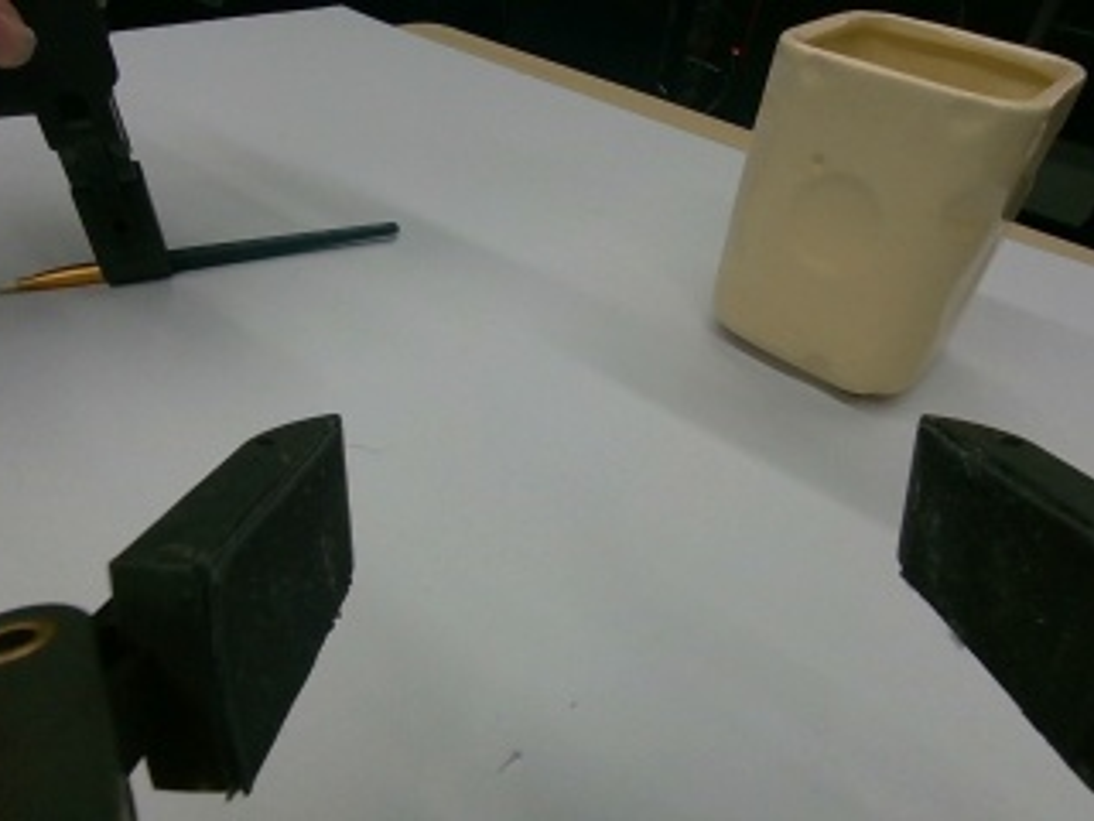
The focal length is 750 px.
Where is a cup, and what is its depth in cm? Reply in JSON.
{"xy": [880, 193], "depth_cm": 22.5}
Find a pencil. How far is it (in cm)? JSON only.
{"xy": [285, 241], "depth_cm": 31.0}
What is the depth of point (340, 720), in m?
0.164
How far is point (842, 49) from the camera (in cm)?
26.7
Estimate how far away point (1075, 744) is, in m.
0.072
